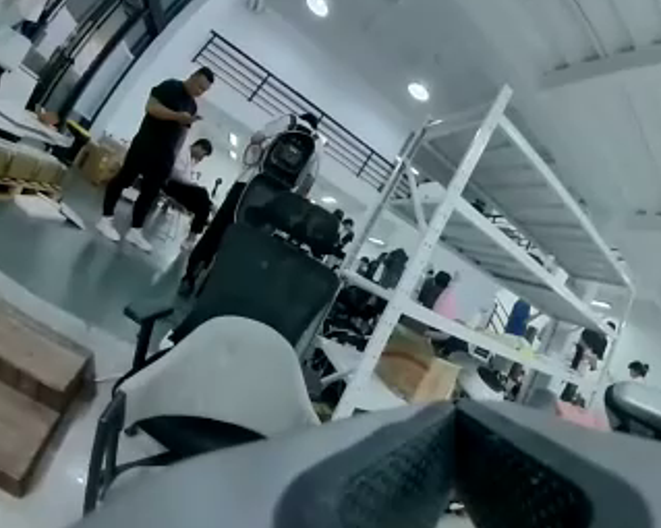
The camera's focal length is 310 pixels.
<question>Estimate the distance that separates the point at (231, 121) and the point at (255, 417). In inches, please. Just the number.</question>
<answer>246.7</answer>
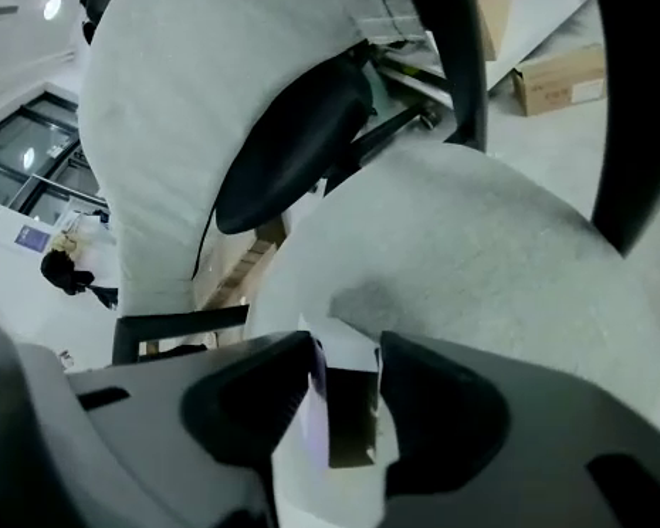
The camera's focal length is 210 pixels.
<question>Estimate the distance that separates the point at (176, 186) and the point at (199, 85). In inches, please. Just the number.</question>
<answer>5.5</answer>
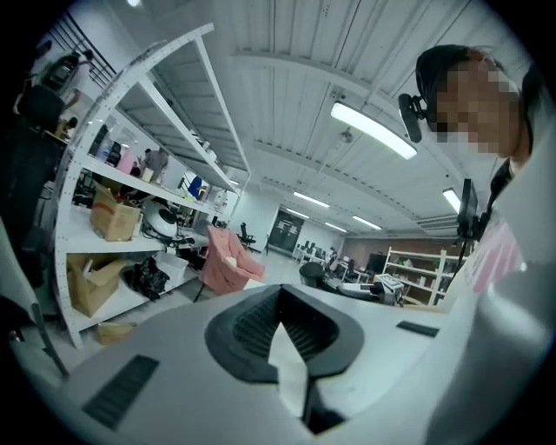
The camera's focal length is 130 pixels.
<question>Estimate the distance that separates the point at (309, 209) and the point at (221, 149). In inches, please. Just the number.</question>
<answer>157.1</answer>
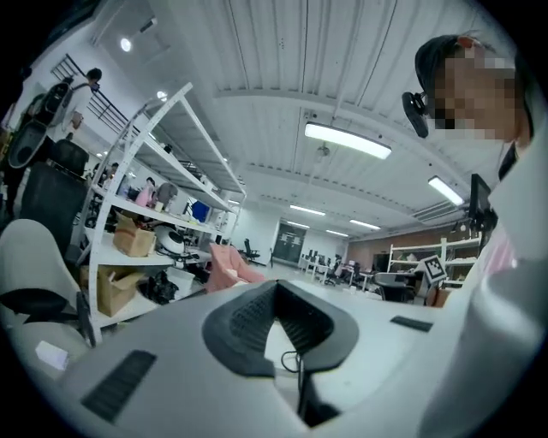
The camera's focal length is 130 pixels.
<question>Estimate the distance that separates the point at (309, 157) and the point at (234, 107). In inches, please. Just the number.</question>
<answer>63.6</answer>
